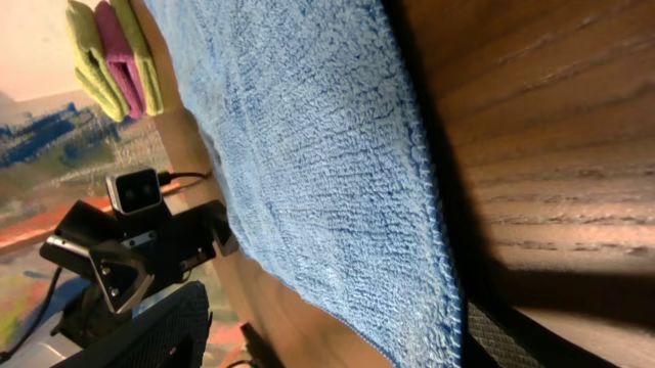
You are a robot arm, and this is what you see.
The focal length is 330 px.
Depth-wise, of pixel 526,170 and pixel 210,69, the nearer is pixel 526,170.
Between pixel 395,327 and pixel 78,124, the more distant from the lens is pixel 78,124.
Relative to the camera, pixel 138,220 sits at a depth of 13.6 in.
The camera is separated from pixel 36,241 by 41.1 in.
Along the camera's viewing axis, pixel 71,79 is 40.9 in out.
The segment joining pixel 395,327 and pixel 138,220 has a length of 12.4 in.
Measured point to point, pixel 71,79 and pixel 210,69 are 44.5 in apart.
